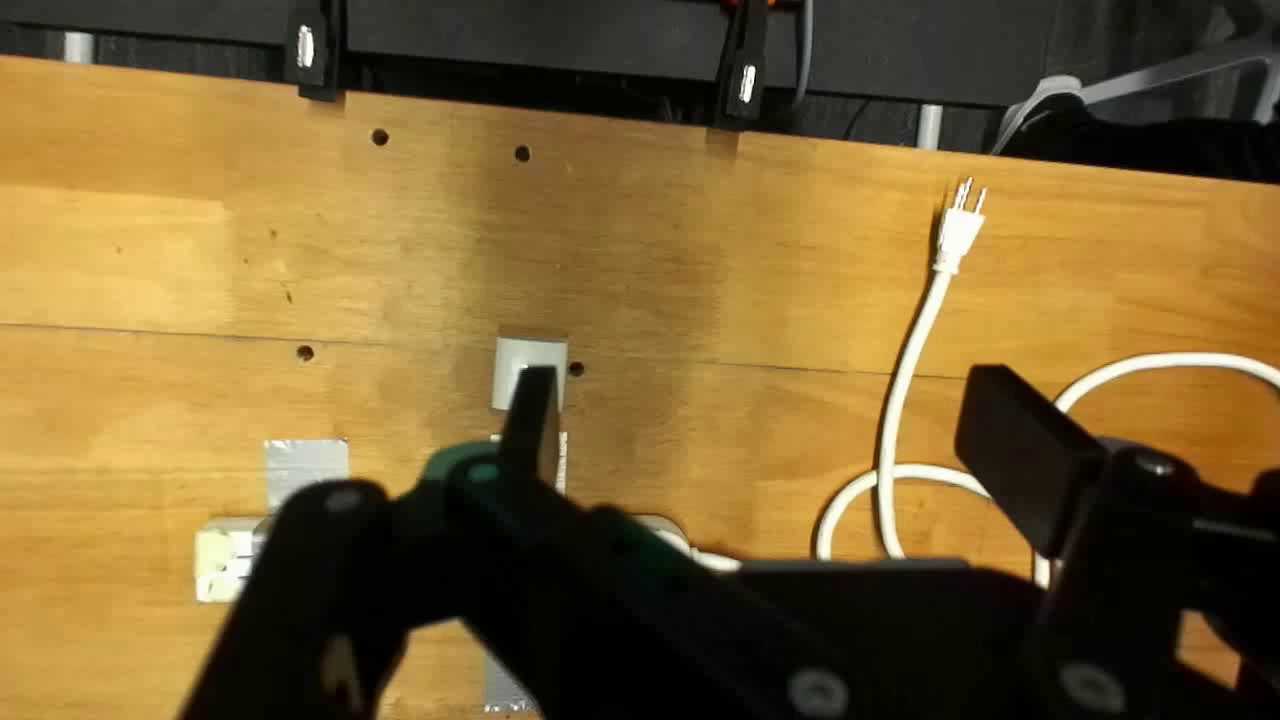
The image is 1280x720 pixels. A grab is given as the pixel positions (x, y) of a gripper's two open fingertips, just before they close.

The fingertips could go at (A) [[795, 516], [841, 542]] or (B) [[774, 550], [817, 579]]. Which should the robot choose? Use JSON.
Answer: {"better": "A", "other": "misses"}

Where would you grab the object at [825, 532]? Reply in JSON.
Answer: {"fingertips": [[816, 493], [849, 519]]}

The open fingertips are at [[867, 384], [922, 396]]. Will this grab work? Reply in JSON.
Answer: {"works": true}

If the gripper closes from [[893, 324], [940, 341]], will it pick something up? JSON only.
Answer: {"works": true}

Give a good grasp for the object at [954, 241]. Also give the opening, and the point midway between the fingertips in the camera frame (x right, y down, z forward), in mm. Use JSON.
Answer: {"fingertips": [[878, 369], [922, 378]], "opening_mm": 31, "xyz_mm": [168, 6, 478]}

